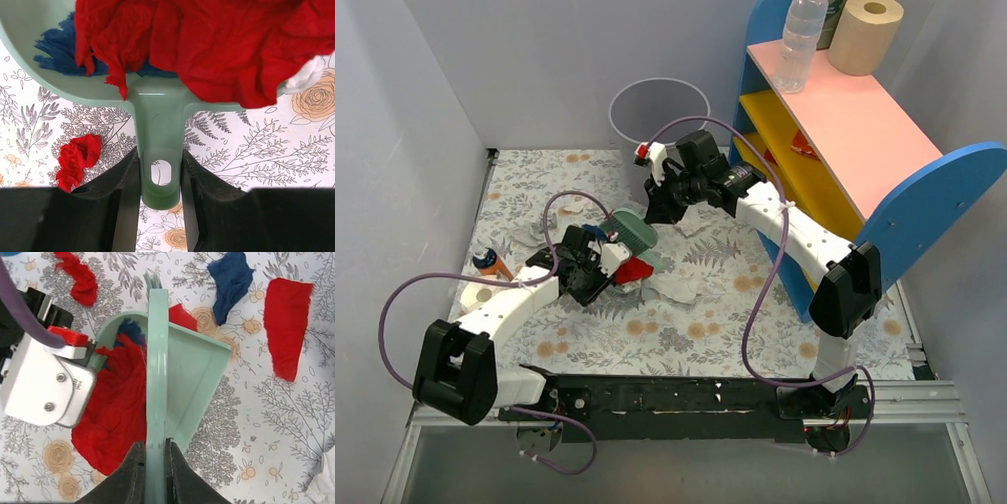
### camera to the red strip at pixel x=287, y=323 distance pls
approximately 36.7 cm

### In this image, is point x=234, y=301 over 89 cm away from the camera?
no

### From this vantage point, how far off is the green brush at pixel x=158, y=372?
approximately 14.4 cm

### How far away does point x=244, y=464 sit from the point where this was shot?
approximately 34.8 cm

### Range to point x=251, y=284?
approximately 38.3 cm

